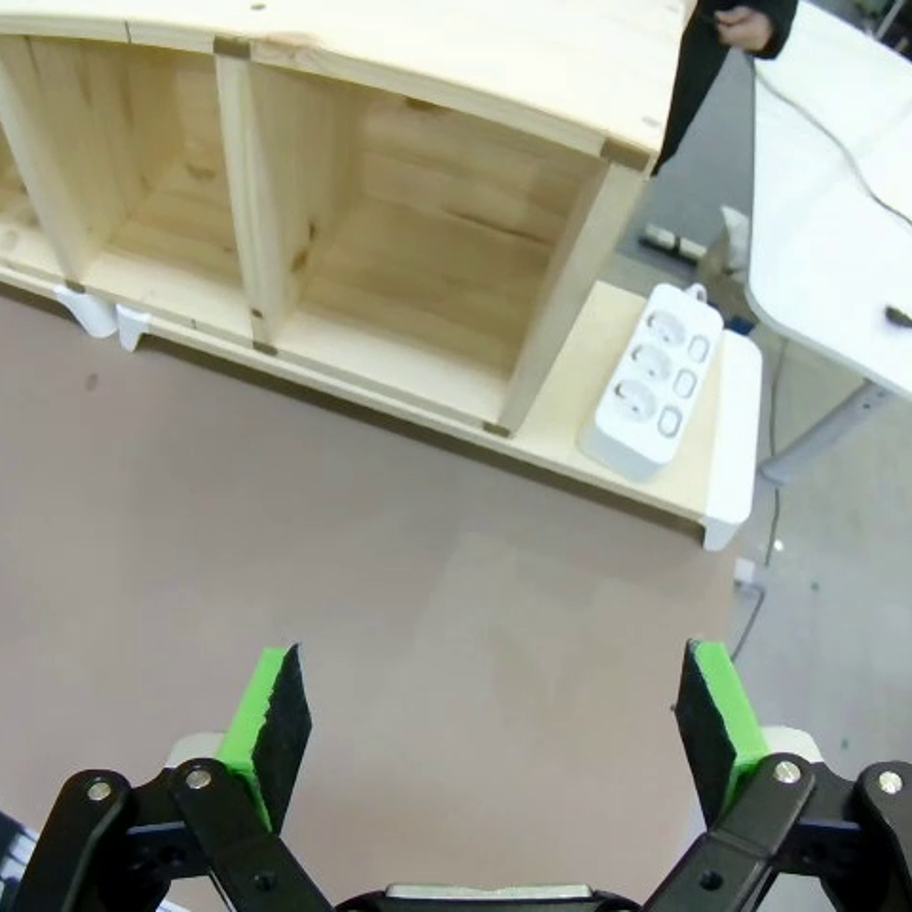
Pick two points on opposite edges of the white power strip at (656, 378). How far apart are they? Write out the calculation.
True size ~ 6.9 cm
Edges: (620, 360), (697, 398)
Size in pixels = sqrt((697 - 620)**2 + (398 - 360)**2) = 86 px
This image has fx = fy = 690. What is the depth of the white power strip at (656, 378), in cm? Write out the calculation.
Distance = focal length * true size / size in pixels = 690 * 6.9 / 86 = 55.4 cm
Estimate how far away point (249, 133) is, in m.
0.325
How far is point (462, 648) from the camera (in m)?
0.508
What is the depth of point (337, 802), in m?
0.445
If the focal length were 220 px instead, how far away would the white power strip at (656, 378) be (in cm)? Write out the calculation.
Distance = focal length * true size / size in pixels = 220 * 6.9 / 86 = 17.7 cm
